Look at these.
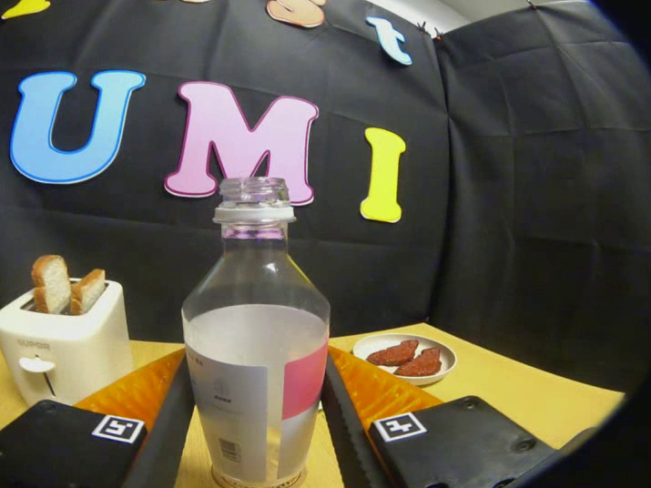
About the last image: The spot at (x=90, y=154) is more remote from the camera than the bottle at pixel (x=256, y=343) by 322 mm.
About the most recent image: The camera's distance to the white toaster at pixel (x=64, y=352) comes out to 163 mm.
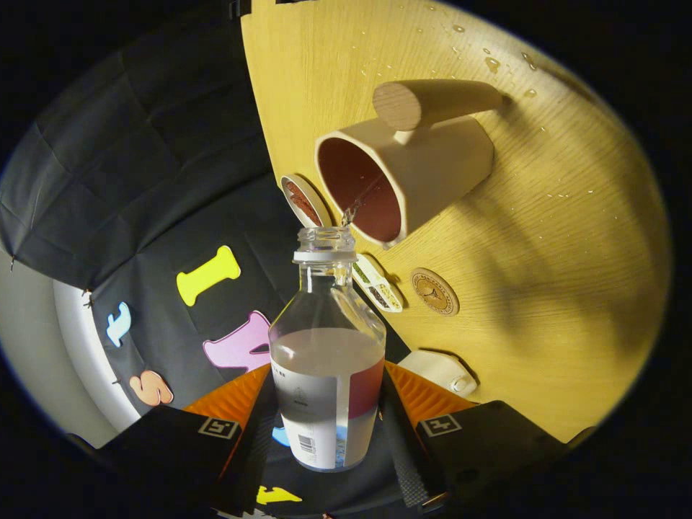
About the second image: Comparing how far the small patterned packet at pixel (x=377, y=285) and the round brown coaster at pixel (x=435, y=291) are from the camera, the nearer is the round brown coaster.
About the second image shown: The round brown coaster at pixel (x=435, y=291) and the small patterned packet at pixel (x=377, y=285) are 165 mm apart.
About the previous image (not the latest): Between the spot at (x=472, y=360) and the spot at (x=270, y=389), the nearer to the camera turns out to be the spot at (x=270, y=389).
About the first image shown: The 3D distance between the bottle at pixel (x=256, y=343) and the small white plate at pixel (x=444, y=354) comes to 513 mm.
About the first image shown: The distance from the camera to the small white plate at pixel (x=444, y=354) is 495 mm.
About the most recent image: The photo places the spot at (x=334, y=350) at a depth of 96 mm.
